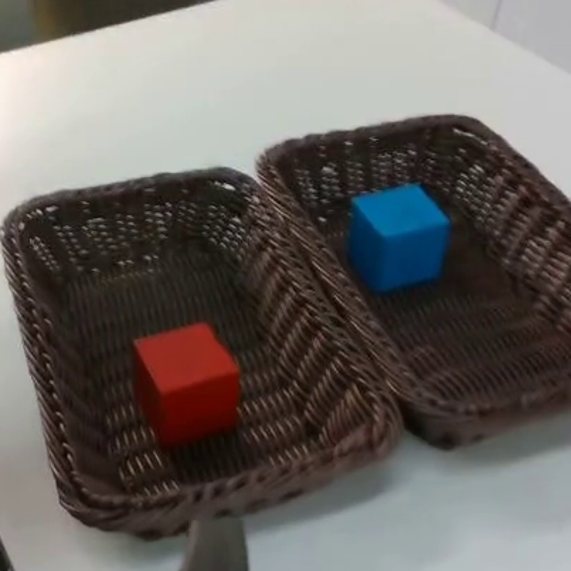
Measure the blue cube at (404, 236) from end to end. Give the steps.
Physical size ≈ 7.1 cm
Edge pixels: (348, 249), (449, 226)
Apparent size = √((449 − 348)² + (249 − 226)²) = 104 px
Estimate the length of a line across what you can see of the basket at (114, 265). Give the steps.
Physical size ≈ 19.1 cm
Edge pixels: (35, 383), (333, 309)
Apparent size = √((333 − 35)² + (383 − 309)²) = 307 px
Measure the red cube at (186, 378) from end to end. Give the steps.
Physical size ≈ 6.7 cm
Edge pixels: (173, 331), (202, 436)
Apparent size = √((202 − 173)² + (436 − 331)²) = 109 px
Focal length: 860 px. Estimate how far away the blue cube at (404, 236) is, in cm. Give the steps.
Depth = focal length × physical size ÷ apparent size = 860 × 7.1 ÷ 104 = 58.7 cm
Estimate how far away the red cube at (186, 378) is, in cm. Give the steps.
Depth = focal length × physical size ÷ apparent size = 860 × 6.7 ÷ 109 = 52.9 cm
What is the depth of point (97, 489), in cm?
45.9
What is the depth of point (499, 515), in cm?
50.0
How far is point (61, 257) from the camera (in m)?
0.640
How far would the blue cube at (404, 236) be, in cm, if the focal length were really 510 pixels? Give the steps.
Depth = focal length × physical size ÷ apparent size = 510 × 7.1 ÷ 104 = 34.8 cm
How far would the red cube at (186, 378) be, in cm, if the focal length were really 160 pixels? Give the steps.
Depth = focal length × physical size ÷ apparent size = 160 × 6.7 ÷ 109 = 9.8 cm
